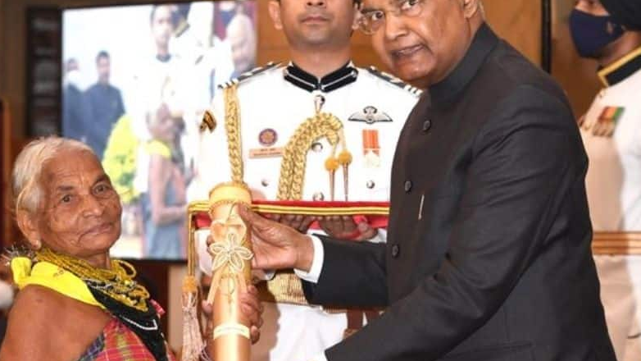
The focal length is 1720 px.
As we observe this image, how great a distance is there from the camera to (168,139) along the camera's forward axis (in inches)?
411

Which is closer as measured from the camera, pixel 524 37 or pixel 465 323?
pixel 465 323

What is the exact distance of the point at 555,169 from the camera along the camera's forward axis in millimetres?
3542

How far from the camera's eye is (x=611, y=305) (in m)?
6.58

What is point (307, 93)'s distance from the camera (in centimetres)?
540

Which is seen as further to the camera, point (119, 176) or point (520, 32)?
point (119, 176)

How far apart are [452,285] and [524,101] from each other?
41 centimetres

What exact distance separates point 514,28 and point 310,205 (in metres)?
3.02

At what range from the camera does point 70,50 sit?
35.7 feet

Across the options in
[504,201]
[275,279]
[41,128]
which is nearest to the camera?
[504,201]

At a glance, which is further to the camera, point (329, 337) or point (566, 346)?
point (329, 337)

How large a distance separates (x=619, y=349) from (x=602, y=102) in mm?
945

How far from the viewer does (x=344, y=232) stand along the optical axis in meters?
4.95

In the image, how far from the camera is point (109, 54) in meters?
10.7

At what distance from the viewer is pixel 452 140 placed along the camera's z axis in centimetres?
369

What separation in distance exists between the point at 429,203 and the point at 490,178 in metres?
0.21

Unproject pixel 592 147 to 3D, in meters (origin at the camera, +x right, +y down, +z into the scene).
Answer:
(1.03, -0.13, 6.56)

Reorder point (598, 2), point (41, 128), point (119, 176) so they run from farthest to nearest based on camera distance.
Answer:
point (41, 128)
point (119, 176)
point (598, 2)

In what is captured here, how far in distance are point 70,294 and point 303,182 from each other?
130cm

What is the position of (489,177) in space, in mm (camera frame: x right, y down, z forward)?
(347, -6, 3534)

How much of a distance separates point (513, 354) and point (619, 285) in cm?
310

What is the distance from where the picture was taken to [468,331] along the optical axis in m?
3.55

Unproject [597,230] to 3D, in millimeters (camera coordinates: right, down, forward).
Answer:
(1065, 191, 6640)
